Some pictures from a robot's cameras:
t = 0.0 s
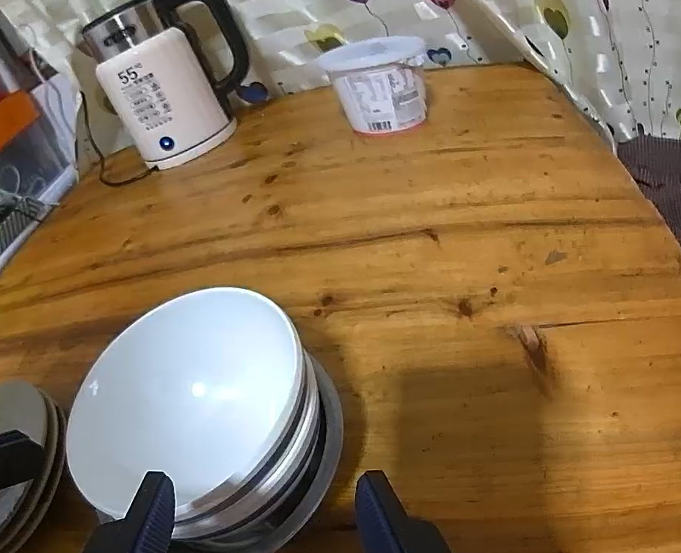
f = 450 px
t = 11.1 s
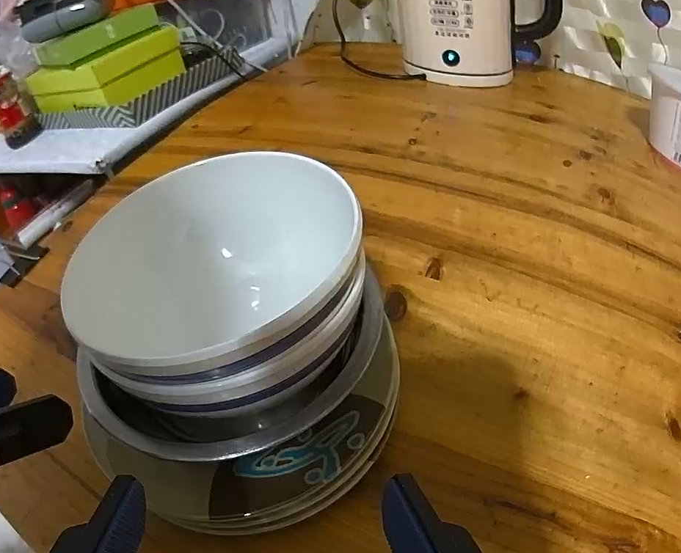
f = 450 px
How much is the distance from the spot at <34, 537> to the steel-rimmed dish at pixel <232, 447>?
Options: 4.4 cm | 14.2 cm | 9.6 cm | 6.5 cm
14.2 cm

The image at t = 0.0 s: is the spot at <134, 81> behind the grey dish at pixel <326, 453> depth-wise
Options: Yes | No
Yes

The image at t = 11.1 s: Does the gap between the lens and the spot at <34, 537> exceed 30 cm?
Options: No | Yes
No

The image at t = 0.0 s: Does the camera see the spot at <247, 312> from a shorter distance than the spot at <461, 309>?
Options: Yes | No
Yes

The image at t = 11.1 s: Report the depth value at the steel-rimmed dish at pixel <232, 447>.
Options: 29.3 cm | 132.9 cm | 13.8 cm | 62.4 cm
13.8 cm

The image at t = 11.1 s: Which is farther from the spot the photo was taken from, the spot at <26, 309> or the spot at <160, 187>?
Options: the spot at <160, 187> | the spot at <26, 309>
the spot at <26, 309>

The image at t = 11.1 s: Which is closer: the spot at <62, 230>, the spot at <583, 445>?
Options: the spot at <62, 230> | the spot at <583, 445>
the spot at <583, 445>

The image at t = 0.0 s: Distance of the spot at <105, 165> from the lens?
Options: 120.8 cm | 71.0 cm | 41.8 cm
71.0 cm

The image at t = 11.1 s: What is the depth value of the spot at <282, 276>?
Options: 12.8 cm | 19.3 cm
19.3 cm

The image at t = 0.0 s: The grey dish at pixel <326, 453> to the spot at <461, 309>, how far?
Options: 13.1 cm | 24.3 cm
13.1 cm

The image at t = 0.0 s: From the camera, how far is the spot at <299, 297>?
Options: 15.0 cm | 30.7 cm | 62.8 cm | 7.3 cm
30.7 cm

